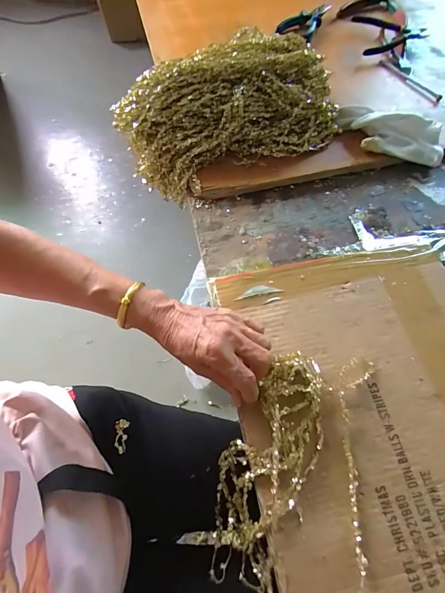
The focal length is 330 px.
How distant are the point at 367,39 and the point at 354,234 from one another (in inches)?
19.01

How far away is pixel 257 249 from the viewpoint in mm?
446

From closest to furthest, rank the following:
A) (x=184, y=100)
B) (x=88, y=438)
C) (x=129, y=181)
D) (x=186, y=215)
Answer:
(x=88, y=438) → (x=184, y=100) → (x=186, y=215) → (x=129, y=181)

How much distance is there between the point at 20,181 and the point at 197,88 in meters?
1.212

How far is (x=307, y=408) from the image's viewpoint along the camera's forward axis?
0.340 metres

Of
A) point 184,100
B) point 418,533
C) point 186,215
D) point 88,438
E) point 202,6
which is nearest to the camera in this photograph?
point 418,533

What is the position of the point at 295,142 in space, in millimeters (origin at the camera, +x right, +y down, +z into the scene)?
(110, -233, 502)

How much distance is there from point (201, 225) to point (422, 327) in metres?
0.305

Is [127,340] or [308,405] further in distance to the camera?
[127,340]

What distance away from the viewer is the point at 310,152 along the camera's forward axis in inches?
19.74

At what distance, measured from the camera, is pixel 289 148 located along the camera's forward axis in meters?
0.502

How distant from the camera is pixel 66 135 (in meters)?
1.415

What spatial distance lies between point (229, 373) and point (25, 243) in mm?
235

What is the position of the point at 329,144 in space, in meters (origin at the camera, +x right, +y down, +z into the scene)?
(0.164, -0.233, 0.509)

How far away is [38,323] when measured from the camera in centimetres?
97.7

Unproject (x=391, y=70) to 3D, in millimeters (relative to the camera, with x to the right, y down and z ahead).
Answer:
(306, -410, 602)

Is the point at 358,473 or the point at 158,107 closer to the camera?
the point at 358,473

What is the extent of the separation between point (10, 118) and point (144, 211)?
807 mm

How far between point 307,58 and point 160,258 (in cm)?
82.4

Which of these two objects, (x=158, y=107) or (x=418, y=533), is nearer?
(x=418, y=533)

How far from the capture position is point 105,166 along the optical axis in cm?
134.6

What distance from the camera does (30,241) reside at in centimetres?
32.6

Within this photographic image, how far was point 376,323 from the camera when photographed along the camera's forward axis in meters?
0.390
